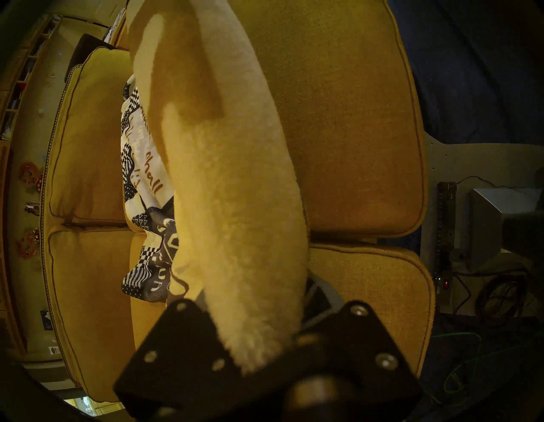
Find the distance between point 349,345 and point 315,158. (in mm) No need to be exact. Just the number. 205
Say which is more distant from the camera: point 360,208 or point 459,218. point 459,218
For this image, is point 206,333 less than 100 mm away from the camera? Answer yes or no. yes
In this picture, how far from the camera is point 195,404 in mm? No need to be exact. Just the number. 43
Tell me the distance from the camera to point 366,172. (in mm) No need to be exact. Just the number. 219
Quick check: how far is point 366,172 from point 206,333 in mm? No need to be exact. Just the number. 214
